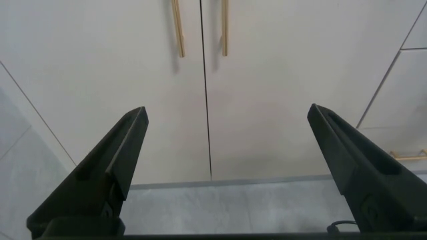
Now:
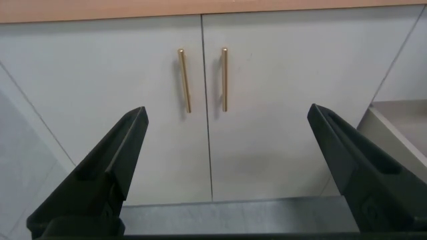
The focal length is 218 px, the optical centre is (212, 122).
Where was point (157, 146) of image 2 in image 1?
[147, 107]
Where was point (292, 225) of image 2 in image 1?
[298, 209]
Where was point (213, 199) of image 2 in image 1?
[212, 179]
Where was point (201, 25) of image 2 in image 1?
out of view
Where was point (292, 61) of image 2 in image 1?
out of view
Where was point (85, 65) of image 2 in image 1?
out of view
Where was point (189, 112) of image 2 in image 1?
[182, 56]
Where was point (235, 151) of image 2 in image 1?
[237, 115]
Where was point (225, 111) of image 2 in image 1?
[225, 55]
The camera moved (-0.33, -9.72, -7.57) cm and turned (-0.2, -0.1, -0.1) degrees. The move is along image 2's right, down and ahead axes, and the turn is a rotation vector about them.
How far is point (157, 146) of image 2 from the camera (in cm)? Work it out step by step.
In image 1: (147, 107)
Lens distortion: small
Corrected for the turn = (147, 107) rotated by (0.2, 0.1, 0.1) degrees = (147, 106)
Shift in y = 106 - 146 = -40 px
Pixels from centre = 106 - 122 = -16 px
Depth = (focal length · move down - pixels from centre · move ahead) / shift = (218 · (-9.72) - (-16) · (-7.57)) / (-40) = (-2118.96 - 121.12) / (-40) = -2240.08 / (-40) = 56.0 cm
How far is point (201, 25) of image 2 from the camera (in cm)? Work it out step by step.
In image 1: out of view, so can't triangulate
Depth ≈ 36.4 cm
